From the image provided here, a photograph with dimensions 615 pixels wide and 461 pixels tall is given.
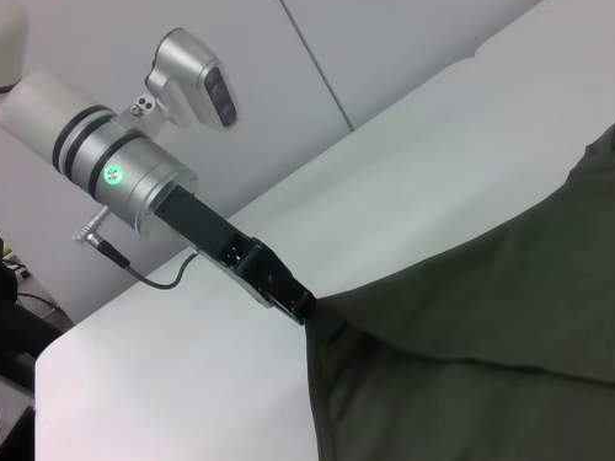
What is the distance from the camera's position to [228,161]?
880 mm

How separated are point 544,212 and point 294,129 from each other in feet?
1.437

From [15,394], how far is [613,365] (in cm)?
131.1

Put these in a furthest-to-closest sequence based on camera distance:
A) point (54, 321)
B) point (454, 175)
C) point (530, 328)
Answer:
1. point (54, 321)
2. point (454, 175)
3. point (530, 328)

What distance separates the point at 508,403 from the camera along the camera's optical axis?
1.295ft

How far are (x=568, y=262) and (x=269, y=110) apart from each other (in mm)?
492

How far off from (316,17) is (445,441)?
58.6 cm

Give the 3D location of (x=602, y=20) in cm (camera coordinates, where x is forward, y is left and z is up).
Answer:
(75.6, -29.7, 21.3)

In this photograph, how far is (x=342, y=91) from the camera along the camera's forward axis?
894 millimetres

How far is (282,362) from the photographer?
22.02 inches

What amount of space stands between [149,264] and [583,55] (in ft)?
1.722

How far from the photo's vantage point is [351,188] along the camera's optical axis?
747 mm

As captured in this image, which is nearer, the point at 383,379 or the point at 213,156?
the point at 383,379

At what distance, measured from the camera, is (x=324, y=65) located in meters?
0.878

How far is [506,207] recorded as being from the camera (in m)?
0.563

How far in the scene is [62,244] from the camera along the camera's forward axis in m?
0.847

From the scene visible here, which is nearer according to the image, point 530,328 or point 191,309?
point 530,328

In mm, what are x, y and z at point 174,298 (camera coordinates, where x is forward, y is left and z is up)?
(762, 136, -69)

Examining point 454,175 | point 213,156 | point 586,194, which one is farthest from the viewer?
point 213,156

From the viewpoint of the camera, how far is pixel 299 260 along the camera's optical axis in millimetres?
679

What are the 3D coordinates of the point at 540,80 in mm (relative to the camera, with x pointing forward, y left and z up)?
(715, -223, 144)

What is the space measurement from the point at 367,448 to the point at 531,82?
1.440ft

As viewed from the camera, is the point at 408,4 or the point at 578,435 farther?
the point at 408,4
